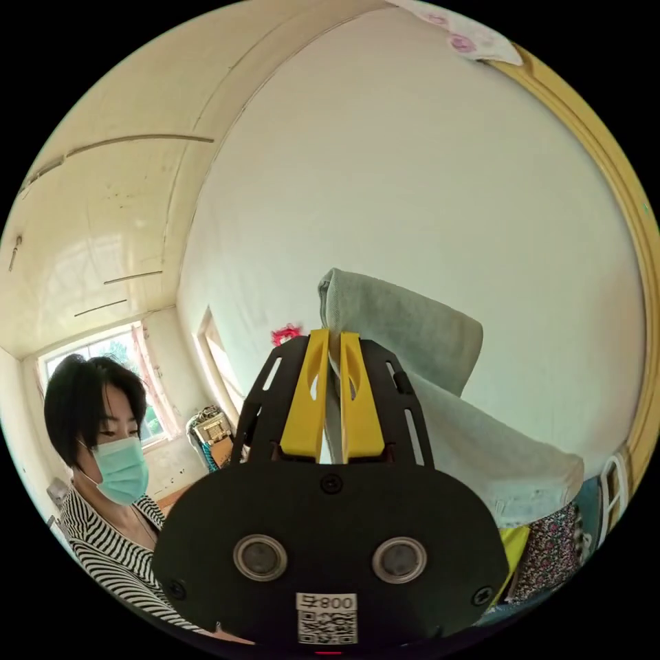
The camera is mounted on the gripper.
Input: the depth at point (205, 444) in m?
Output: 2.46 m
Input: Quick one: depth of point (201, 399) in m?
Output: 3.36 m
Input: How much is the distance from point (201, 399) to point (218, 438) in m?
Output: 1.16 m
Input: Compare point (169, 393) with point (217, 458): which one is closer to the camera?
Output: point (217, 458)
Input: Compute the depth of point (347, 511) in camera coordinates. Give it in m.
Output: 0.04 m
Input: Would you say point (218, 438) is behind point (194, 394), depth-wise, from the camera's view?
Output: no
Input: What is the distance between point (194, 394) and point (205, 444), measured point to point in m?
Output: 1.29 m
